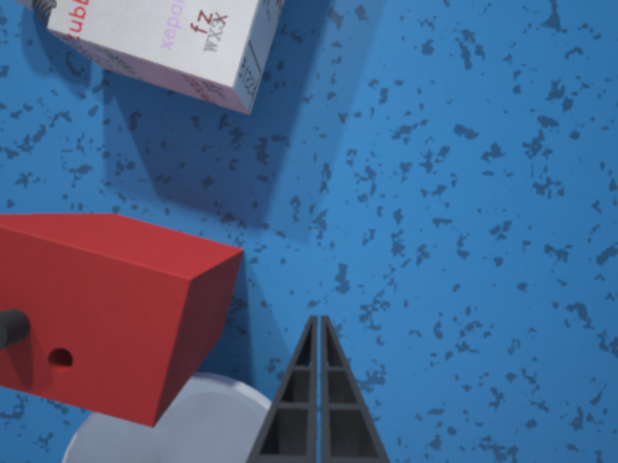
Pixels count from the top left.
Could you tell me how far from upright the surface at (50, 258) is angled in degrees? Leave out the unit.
90
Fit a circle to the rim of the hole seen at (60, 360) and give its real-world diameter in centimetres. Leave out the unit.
0.8
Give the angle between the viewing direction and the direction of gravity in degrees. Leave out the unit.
3
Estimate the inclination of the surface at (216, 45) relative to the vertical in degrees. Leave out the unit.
90
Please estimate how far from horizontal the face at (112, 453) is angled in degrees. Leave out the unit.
51
